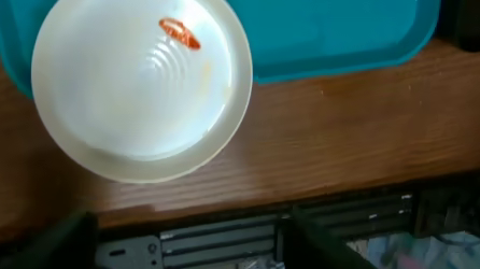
Is the fingertip distance to the white plate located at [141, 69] shorter than 50 centimeters?
A) No
B) Yes
B
